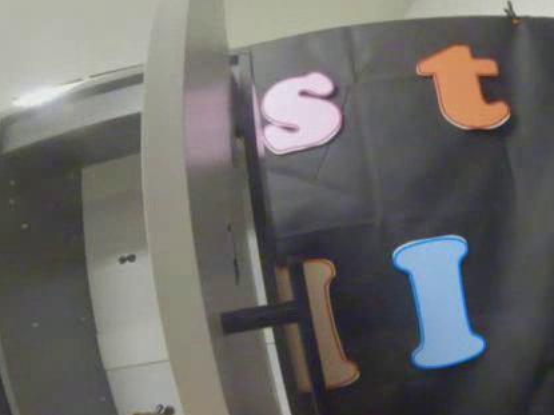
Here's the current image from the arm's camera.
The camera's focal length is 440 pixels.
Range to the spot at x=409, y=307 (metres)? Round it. 0.88 m
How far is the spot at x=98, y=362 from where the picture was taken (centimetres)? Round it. 72 cm
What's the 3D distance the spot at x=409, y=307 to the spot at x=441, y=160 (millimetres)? 388 mm
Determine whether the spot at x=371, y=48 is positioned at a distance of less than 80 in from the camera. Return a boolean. true
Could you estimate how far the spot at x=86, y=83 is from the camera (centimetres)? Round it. 60 cm
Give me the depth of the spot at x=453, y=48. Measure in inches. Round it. 40 in
